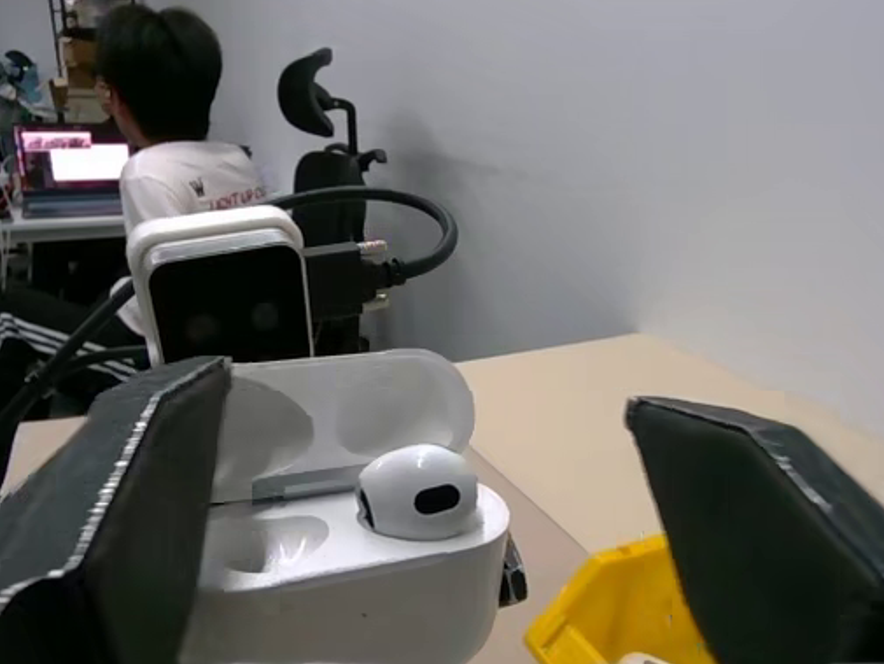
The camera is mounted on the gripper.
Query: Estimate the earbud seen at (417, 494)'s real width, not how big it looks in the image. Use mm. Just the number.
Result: 20
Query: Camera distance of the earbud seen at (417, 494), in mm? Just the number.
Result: 111
